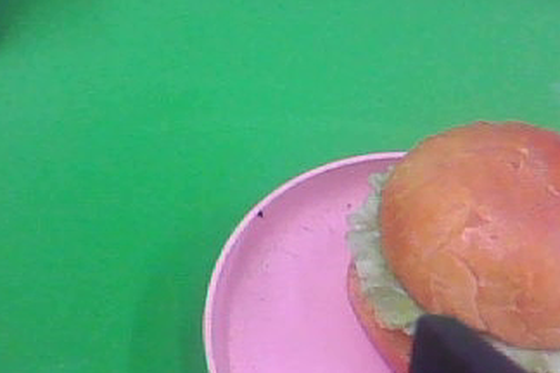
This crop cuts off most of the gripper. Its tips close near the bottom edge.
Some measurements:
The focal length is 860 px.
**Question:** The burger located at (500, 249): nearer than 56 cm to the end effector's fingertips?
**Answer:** Yes

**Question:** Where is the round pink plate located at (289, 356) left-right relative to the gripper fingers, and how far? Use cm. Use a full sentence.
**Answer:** For the fingers to line up with the round pink plate located at (289, 356), the hand should shift 5.6 cm right.

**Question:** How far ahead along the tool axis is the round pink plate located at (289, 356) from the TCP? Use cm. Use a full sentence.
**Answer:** The along-axis distance from the fingertips to the round pink plate located at (289, 356) works out to 22.4 cm.

